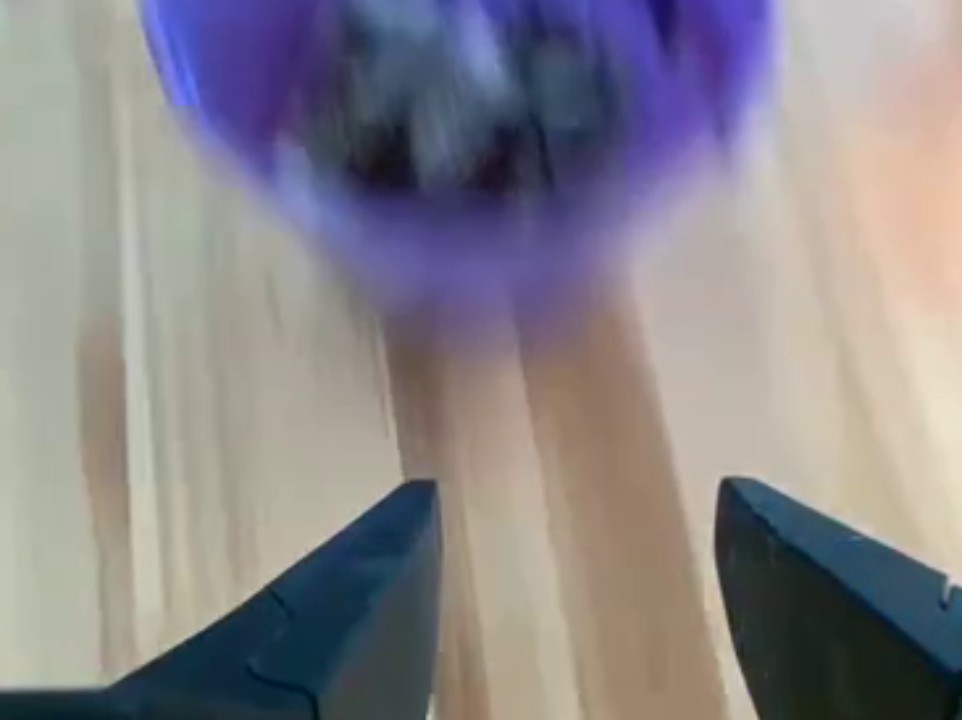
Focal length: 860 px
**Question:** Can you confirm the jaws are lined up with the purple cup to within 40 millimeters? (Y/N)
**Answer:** Y

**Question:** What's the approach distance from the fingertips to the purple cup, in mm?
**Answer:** 86 millimeters

